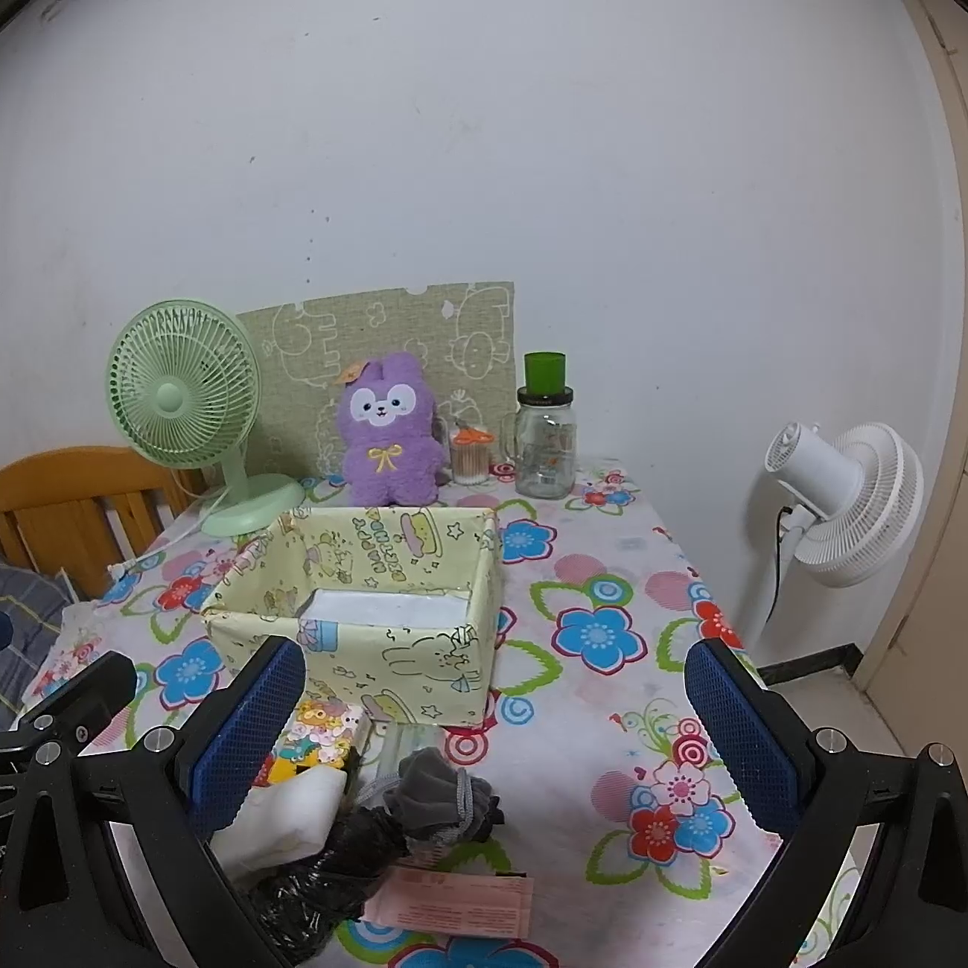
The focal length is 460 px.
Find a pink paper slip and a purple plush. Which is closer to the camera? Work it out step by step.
Pink paper slip: at (432, 902), depth ≈ 17.5 cm
Purple plush: at (387, 408), depth ≈ 57.9 cm
Depths: 17.5 < 57.9
Answer: pink paper slip
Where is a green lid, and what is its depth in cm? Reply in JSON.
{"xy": [544, 368], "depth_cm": 53.1}
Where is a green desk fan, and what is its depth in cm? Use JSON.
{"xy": [185, 388], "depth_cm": 41.6}
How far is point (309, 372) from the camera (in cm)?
63.7
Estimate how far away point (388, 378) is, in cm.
60.3
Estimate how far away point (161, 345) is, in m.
0.39
